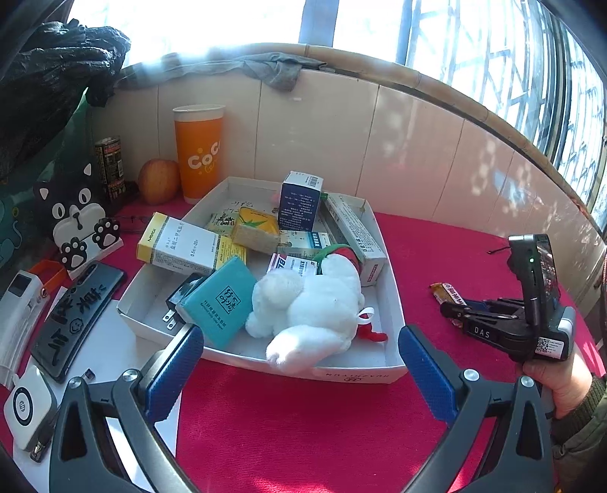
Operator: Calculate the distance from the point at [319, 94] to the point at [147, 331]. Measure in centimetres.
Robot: 40.4 centimetres
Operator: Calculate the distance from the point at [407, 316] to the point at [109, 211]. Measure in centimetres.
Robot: 49.2 centimetres
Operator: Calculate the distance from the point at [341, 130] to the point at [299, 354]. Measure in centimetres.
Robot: 36.7 centimetres
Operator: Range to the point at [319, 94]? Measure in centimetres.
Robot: 32.1 centimetres
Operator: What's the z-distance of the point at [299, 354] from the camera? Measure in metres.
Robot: 0.136 metres
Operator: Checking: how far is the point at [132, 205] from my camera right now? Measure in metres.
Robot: 0.339 metres
